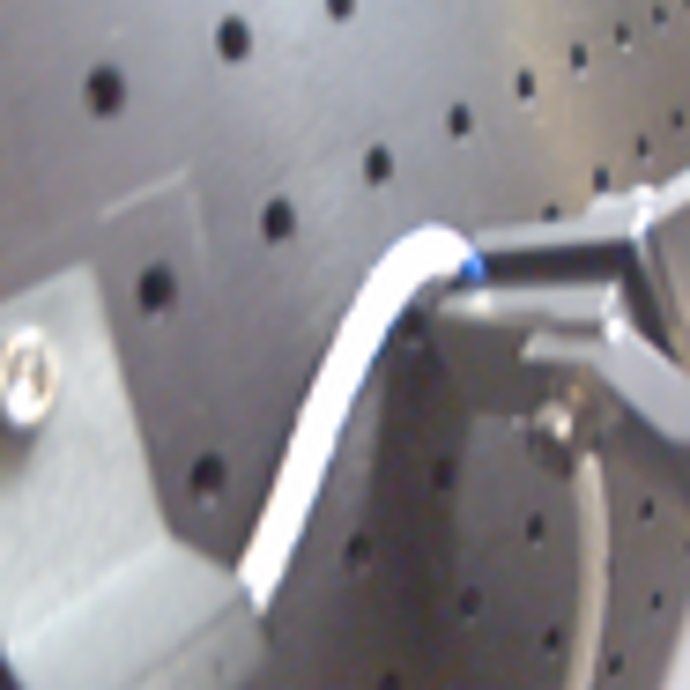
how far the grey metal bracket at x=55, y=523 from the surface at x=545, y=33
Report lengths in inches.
5.5 inches
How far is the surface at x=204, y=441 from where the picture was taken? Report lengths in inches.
4.9 inches
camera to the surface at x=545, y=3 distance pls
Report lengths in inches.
7.1 inches
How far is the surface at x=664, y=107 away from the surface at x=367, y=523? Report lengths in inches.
5.6 inches
